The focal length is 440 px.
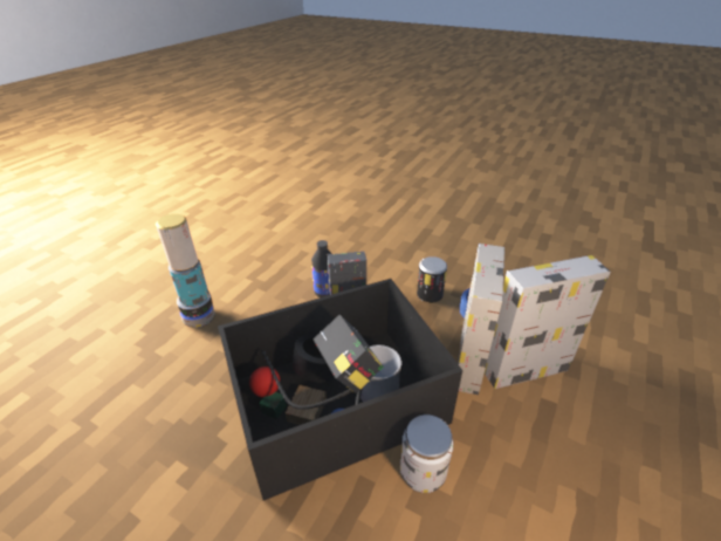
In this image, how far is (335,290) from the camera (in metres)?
1.08

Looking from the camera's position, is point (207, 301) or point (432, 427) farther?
point (207, 301)

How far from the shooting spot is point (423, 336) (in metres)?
0.92

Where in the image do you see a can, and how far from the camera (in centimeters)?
(177, 241), 99.5 centimeters

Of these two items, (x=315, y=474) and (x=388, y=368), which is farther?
(x=388, y=368)

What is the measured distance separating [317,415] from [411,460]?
0.779ft

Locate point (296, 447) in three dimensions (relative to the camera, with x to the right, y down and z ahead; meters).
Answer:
(-0.108, 0.299, 0.744)

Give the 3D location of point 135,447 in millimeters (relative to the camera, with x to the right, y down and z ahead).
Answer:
(-451, 355, 881)

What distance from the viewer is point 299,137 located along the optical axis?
7.230 ft

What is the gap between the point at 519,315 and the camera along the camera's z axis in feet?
2.80

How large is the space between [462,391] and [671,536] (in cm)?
42.1

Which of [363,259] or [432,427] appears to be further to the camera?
[363,259]

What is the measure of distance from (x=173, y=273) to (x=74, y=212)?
87.3cm

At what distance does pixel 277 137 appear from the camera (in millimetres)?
2206

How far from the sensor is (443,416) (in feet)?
2.91

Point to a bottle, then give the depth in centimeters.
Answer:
[321,269], 117.4 centimeters

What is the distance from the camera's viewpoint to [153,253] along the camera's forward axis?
4.642ft

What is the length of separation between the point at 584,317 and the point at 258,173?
4.629 feet

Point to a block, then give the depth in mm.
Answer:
(273, 405), 910 mm

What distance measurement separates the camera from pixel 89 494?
808mm
